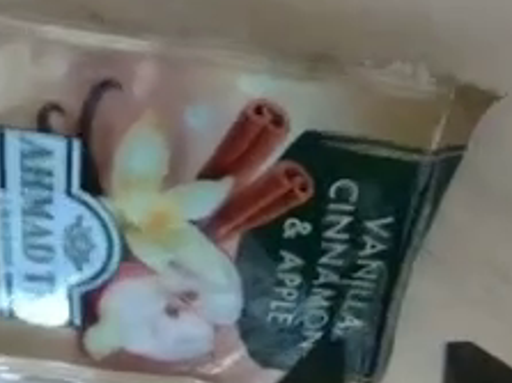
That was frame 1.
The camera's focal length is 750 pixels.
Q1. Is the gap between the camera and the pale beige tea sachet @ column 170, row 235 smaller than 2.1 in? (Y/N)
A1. N.

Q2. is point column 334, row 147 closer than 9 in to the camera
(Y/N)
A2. Y.

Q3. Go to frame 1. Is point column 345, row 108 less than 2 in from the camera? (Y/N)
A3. N.

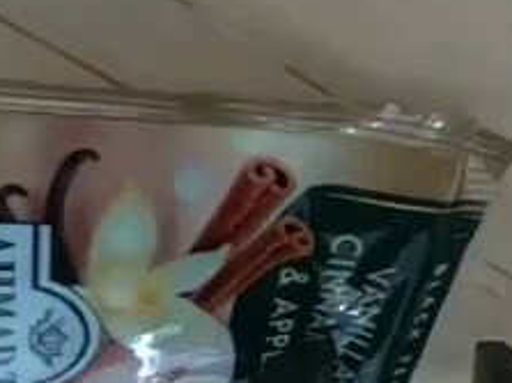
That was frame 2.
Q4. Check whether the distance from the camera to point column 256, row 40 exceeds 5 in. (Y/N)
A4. N.

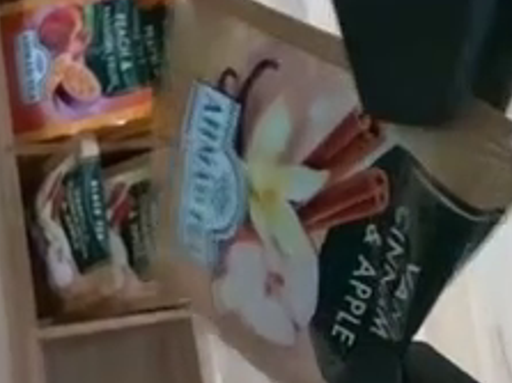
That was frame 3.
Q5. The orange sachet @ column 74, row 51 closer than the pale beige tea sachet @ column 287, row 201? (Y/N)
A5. N.

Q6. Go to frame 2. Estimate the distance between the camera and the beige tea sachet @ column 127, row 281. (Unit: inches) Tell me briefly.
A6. Roughly 3.3 in from the viewpoint.

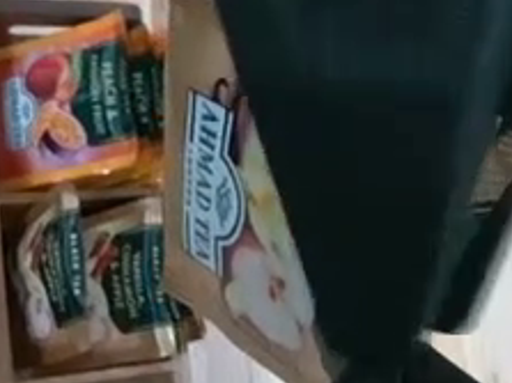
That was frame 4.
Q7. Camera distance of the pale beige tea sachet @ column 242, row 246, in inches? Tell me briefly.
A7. Its depth is about 5.2 in.

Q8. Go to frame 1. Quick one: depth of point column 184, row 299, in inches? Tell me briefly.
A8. Estimated at 4.5 in.

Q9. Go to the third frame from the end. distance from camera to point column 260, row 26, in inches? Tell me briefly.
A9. Estimated at 3.0 in.

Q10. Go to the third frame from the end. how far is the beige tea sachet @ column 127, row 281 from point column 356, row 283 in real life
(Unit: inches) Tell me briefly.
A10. Somewhere around 1.1 in.

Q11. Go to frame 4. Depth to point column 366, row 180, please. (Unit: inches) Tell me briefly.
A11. I'd estimate 3.3 in.

